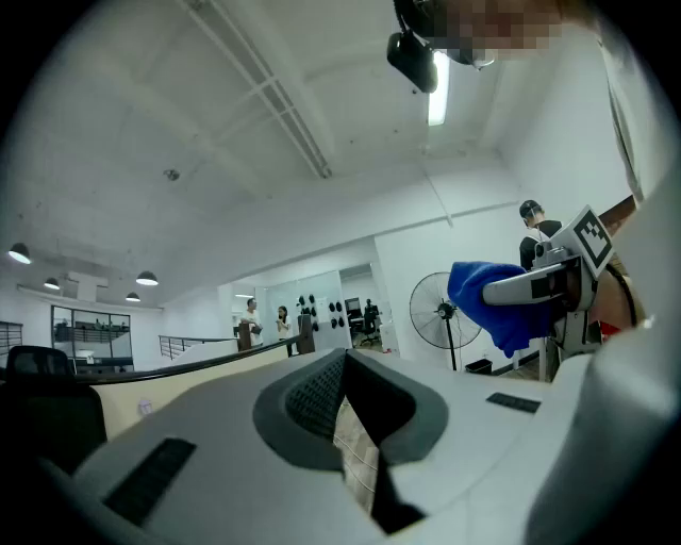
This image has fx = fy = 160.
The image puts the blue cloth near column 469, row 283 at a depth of 15 centimetres.
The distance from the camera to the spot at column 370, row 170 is 224 centimetres.
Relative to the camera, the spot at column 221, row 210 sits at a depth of 289 centimetres.
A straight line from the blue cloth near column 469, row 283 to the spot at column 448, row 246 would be 205 centimetres long.
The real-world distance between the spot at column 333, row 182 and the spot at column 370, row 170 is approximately 62 centimetres.
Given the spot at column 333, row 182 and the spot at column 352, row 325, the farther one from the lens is the spot at column 352, row 325.
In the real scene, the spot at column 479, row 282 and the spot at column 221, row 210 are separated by 413 centimetres, point to point.
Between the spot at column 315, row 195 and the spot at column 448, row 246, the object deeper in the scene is the spot at column 315, row 195.
